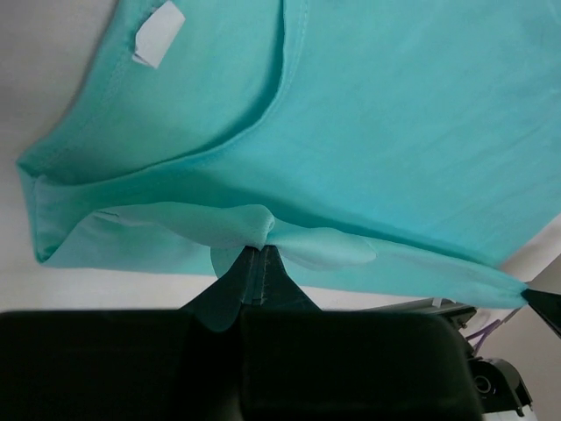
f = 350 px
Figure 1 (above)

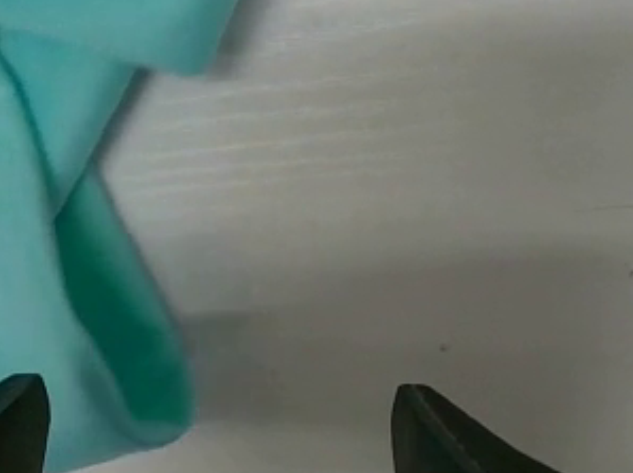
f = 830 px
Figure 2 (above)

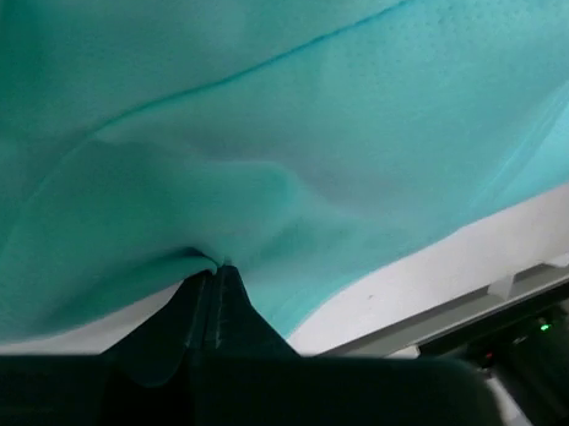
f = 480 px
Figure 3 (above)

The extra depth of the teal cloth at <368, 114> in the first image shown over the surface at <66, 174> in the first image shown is 2 in.
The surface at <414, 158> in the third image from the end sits 11 in from the camera.
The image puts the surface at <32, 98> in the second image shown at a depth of 7 in.
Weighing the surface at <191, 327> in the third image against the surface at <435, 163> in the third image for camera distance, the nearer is the surface at <191, 327> in the third image.
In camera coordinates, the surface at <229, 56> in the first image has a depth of 7 in.
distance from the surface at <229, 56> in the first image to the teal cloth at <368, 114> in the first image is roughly 4 in
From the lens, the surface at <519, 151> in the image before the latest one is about 7 in away.
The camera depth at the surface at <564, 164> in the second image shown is 7 in.
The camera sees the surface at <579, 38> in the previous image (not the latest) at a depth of 6 in.
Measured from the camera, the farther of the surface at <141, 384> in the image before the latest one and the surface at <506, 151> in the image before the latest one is the surface at <141, 384> in the image before the latest one.
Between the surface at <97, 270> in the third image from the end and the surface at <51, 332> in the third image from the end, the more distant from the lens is the surface at <97, 270> in the third image from the end.
